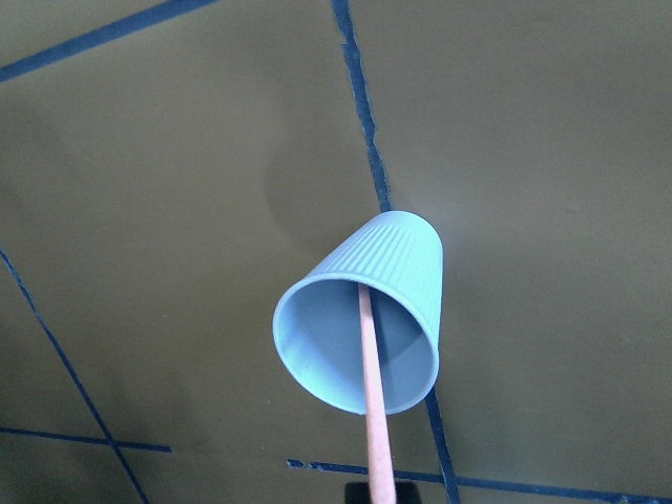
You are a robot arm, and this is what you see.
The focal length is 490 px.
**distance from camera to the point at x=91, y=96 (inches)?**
Estimated at 13.6 in.

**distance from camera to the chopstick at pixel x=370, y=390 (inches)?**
Estimated at 6.9 in.

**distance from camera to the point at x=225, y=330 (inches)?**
Estimated at 16.2 in.

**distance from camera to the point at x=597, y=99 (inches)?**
Estimated at 9.5 in.

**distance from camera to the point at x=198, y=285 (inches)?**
Estimated at 15.6 in.

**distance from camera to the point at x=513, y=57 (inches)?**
Estimated at 9.7 in.

